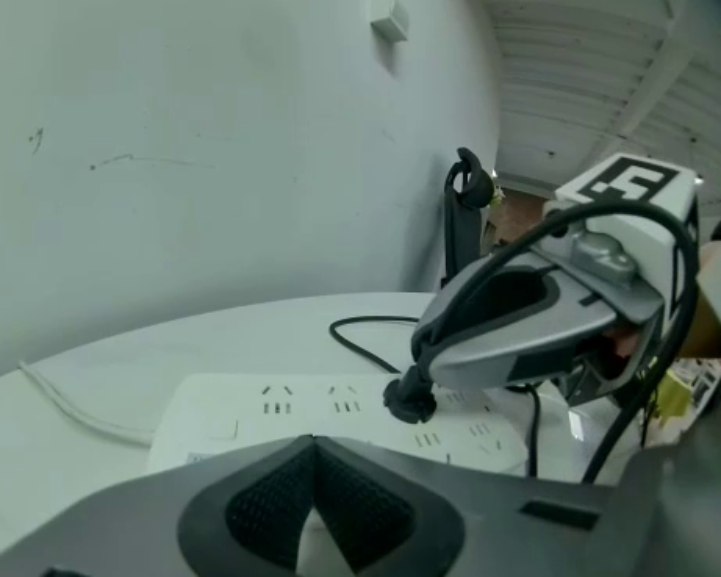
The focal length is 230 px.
In the comparison between the black plug located at <408, 394> and the spot at <269, 171>, the closer to the camera is the black plug located at <408, 394>.
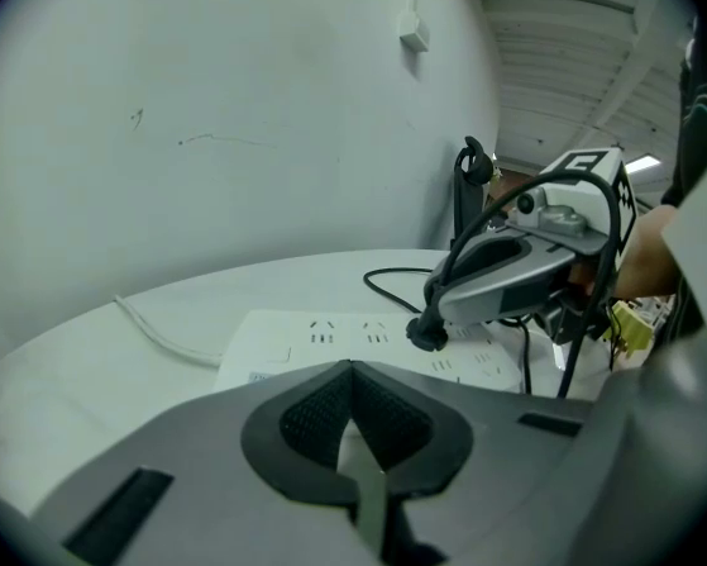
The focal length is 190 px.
In the comparison between the white power strip located at <306, 334> and the spot at <295, 229>, the closer to the camera is the white power strip located at <306, 334>.
